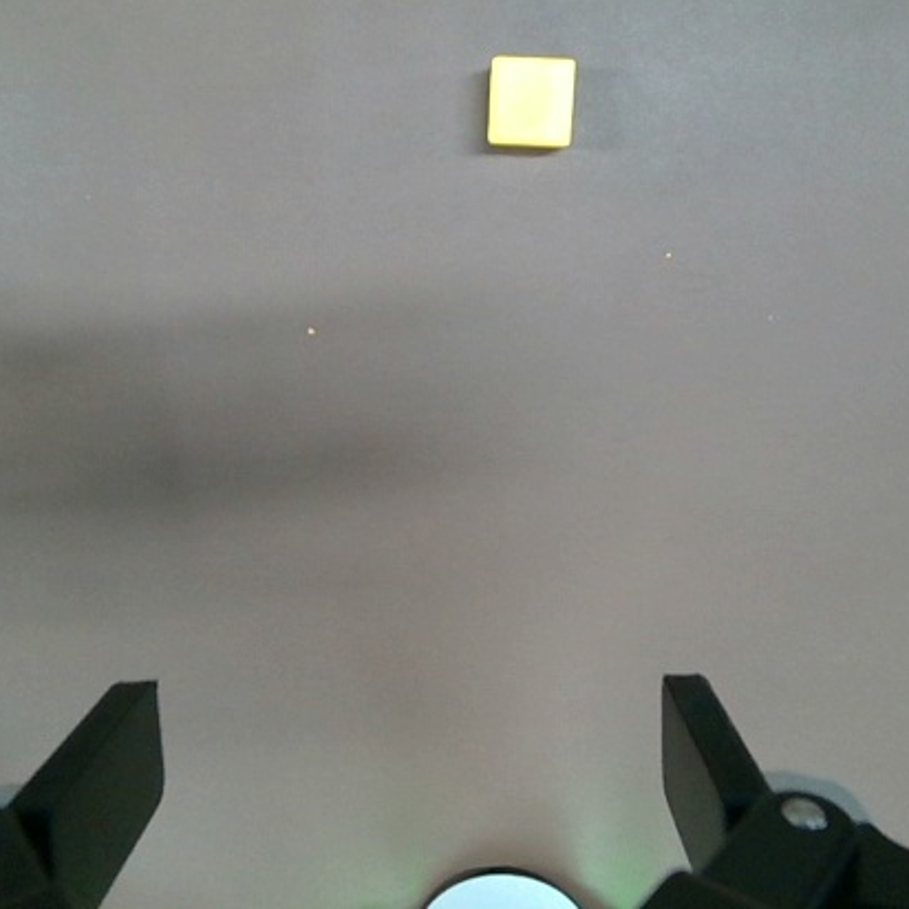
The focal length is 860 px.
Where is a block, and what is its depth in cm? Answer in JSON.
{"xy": [532, 102], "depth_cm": 50.7}
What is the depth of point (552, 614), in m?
0.63
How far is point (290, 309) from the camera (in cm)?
58.4
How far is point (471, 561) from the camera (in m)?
0.62
